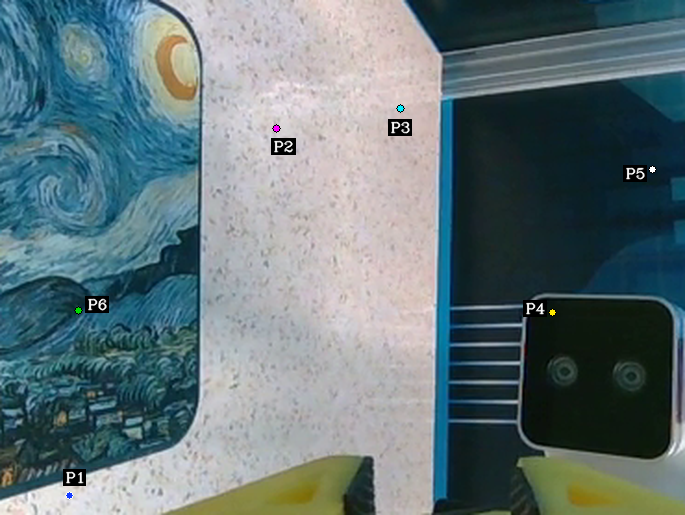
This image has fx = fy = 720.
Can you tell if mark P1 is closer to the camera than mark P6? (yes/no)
No
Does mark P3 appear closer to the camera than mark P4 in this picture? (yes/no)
No
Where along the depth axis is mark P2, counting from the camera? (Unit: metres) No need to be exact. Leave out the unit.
0.42
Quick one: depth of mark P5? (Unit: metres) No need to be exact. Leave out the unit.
0.67
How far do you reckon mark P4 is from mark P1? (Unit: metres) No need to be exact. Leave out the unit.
0.19
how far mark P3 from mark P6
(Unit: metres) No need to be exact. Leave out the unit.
0.46
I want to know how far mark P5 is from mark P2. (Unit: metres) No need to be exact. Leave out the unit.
0.42
